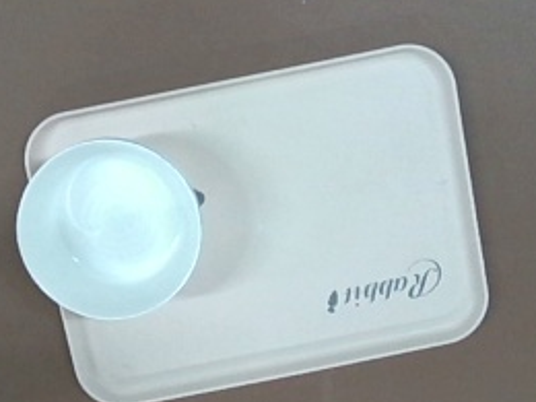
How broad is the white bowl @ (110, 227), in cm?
approximately 12.0cm
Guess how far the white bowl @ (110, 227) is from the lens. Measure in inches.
approximately 22.0in
